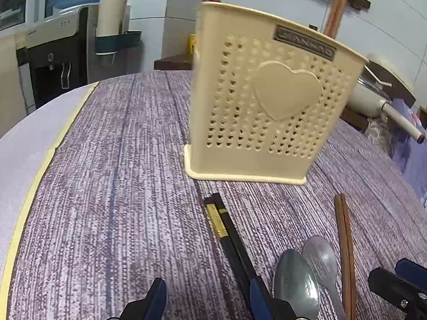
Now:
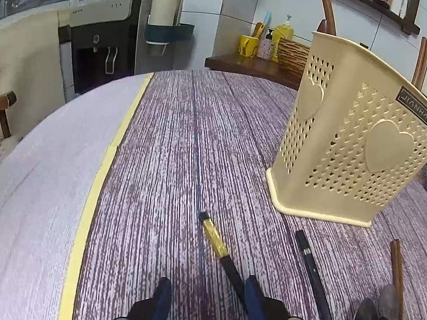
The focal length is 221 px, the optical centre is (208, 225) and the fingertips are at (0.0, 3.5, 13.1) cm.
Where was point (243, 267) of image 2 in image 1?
[148, 229]
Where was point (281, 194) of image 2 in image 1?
[192, 162]
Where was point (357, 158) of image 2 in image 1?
[253, 108]
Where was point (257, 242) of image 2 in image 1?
[164, 205]
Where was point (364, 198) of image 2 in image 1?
[282, 151]
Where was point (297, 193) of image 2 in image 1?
[203, 156]
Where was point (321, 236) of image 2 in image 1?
[238, 196]
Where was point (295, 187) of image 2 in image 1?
[199, 150]
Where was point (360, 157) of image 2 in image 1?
[255, 106]
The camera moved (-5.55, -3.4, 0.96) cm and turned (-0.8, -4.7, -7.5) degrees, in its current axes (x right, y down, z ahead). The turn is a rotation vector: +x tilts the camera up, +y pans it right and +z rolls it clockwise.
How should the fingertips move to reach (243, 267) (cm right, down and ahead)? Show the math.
In image 1: (148, 229)
Lens distortion: small
Corrected for the turn = (148, 229) rotated by (0.8, 4.7, 7.5) degrees = (167, 219)
Shift in x = 167 − 243 = -76 px
Pixels from centre = 167 − 208 = -41 px
Depth = (focal length × move right − pixels from centre × move ahead) ÷ shift = (221 × (-5.55) − (-41) × 0.96) ÷ (-76) = (-1226.55 − (-39.36)) ÷ (-76) = -1187.19 ÷ (-76) = 15.6 cm
Right of the camera ≈ 2.6 cm
Down from the camera ≈ 3.1 cm
Offset = (right, down, depth) − fingertips = (2.6, 3.1, 15.6) − (0.0, 3.5, 13.1) = (2.6, -0.4, 2.5) cm
Is that point where the fingertips would close? no
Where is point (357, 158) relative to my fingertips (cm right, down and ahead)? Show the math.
In image 1: (253, 108)
Lens distortion: too large to triangulate
Depth ≈ 13.2 cm
Right of the camera ≈ 11.2 cm
Down from the camera ≈ -5.1 cm
Offset = (right, down, depth) − fingertips = (11.2, -5.1, 13.2) − (0.0, 3.5, 13.1) = (11.2, -8.6, 0.1) cm
Is that point where the fingertips would close? no
